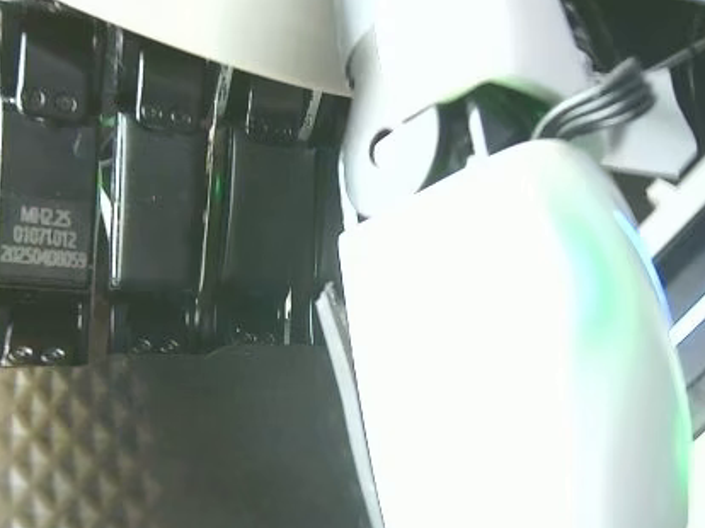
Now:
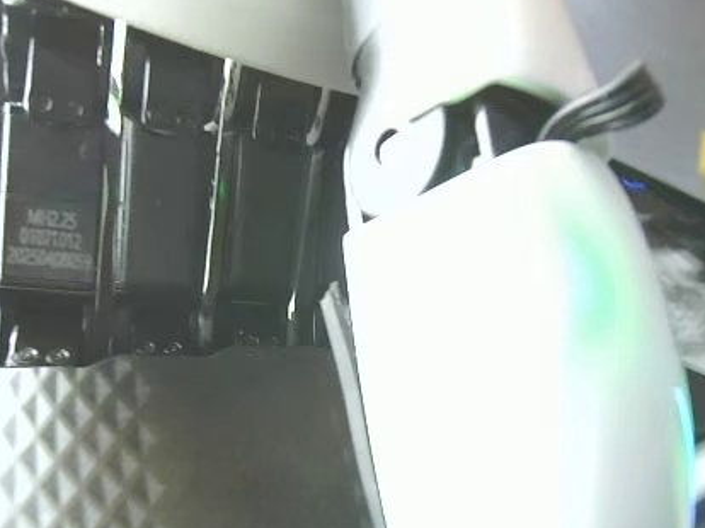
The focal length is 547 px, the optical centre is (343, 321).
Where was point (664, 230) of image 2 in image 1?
hidden
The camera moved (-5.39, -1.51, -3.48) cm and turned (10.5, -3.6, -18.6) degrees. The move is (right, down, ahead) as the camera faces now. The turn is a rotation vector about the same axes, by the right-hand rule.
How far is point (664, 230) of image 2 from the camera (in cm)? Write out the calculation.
Match in image 1: hidden, so can't triangulate
Depth ~ 93.4 cm
